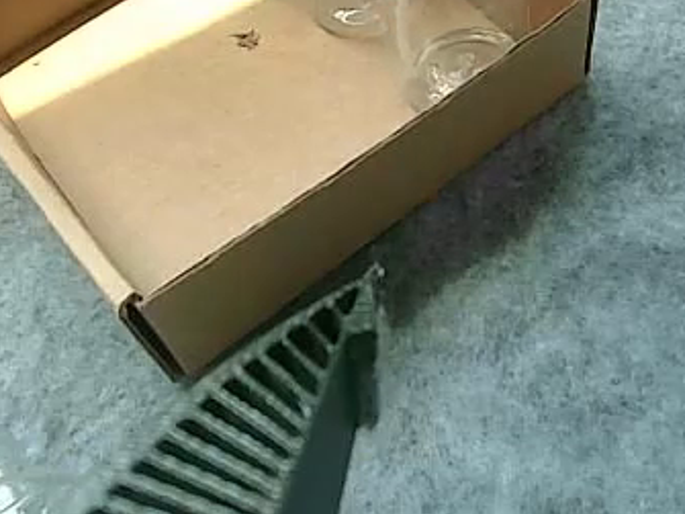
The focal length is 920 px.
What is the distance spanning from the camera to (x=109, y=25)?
323mm

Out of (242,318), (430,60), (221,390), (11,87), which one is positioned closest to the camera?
(221,390)

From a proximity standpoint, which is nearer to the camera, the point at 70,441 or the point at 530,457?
the point at 530,457

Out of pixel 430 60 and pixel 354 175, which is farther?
pixel 430 60

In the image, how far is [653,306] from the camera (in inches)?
9.17

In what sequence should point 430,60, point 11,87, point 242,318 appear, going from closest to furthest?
point 242,318, point 430,60, point 11,87

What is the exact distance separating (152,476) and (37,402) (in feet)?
0.548

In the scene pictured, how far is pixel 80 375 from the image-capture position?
0.837 ft

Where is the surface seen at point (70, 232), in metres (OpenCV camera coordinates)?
(-0.064, -0.006, 0.225)

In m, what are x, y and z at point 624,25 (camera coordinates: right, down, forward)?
(0.089, -0.073, 0.282)

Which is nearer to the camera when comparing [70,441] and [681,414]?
[681,414]

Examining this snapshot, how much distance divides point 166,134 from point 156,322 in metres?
0.090

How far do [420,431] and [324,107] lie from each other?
0.109m

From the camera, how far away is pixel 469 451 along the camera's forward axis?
223 mm

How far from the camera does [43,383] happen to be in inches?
10.09

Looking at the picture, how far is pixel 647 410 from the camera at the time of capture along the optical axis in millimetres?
220

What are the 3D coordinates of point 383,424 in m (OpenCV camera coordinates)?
(0.010, 0.041, 0.231)

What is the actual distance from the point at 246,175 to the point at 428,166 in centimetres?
6.0

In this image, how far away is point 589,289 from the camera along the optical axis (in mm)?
239

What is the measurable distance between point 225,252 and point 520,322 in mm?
78

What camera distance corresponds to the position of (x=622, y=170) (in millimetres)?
254

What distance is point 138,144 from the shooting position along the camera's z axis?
11.50 inches
